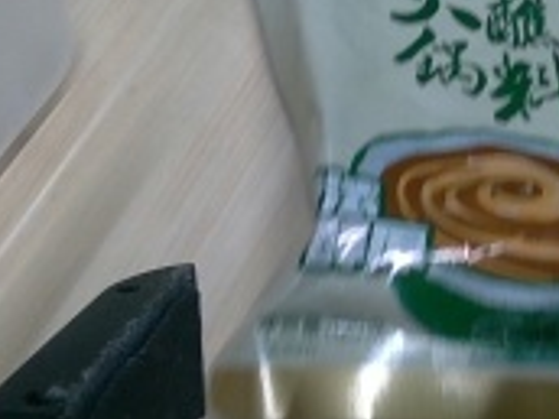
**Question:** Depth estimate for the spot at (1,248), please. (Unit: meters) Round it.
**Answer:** Looks like 0.17 m.

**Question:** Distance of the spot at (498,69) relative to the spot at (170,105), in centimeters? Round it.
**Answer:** Around 8 cm.

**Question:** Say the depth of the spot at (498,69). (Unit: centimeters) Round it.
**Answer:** Maybe 17 cm.

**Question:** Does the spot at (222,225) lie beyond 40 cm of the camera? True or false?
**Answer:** False

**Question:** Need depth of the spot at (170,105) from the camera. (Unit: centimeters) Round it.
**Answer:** About 18 cm.

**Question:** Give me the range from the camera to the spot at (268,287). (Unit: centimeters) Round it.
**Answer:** That's 16 cm.

